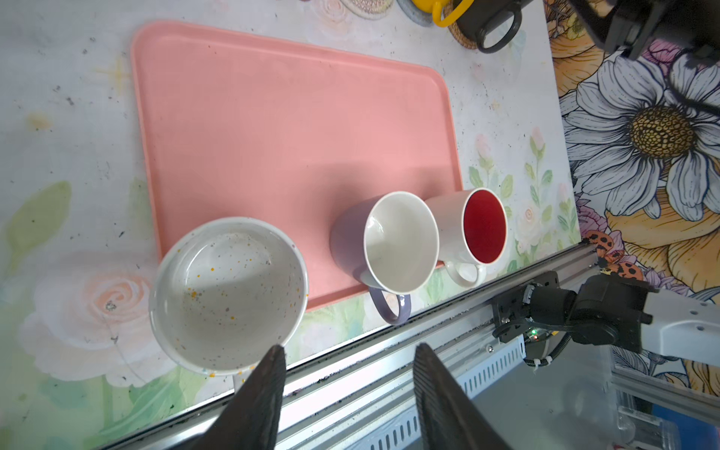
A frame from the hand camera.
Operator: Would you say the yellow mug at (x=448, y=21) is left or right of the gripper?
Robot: right
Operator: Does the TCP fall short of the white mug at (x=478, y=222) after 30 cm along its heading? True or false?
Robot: false
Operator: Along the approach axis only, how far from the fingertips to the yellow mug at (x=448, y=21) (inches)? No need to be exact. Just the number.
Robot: 14
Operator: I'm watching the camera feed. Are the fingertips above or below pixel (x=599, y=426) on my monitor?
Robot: above
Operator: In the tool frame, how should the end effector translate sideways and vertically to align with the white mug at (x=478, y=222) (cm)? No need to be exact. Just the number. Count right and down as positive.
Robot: [17, 6]
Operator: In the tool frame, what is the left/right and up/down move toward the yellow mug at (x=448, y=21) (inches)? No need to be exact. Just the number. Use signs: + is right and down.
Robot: [6, -6]
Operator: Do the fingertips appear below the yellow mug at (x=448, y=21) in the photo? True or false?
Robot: true
